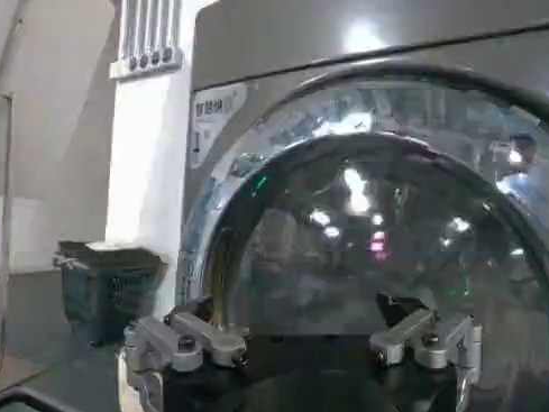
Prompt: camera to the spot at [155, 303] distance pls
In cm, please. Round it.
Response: about 183 centimeters

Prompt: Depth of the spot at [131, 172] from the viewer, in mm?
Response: about 2026 millimeters

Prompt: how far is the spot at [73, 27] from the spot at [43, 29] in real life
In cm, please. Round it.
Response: about 14 centimeters

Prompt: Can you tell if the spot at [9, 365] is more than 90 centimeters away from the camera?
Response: yep

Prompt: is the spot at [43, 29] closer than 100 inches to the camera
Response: yep

